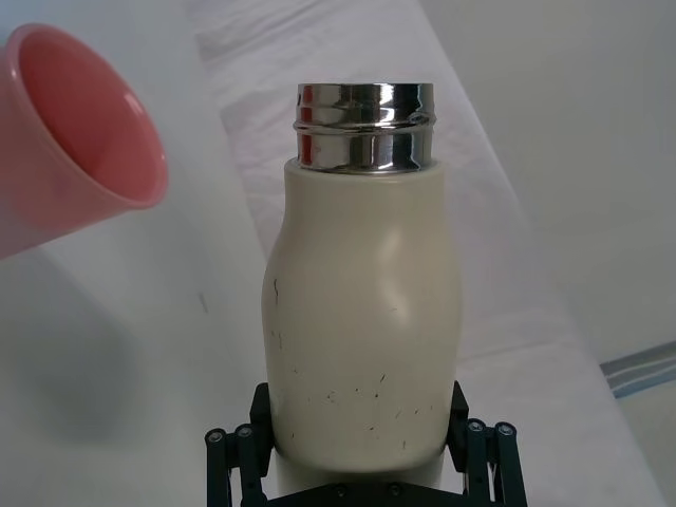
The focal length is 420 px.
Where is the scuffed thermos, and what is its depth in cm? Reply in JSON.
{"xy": [361, 322], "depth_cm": 11.5}
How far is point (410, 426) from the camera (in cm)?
13.2
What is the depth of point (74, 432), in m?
0.182
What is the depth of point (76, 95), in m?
0.161
